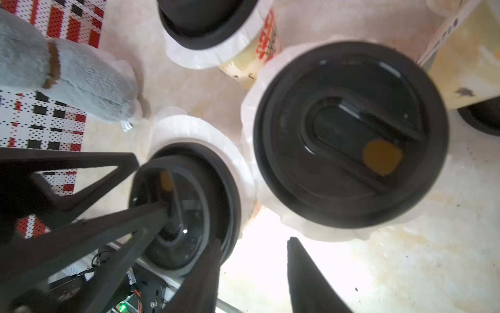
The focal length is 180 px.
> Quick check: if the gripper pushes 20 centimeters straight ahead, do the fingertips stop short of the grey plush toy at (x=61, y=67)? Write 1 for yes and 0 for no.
1
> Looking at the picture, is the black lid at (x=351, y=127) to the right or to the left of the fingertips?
right
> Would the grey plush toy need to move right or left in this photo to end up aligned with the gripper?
right
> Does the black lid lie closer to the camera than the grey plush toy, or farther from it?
closer
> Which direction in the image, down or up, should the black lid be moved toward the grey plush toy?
up
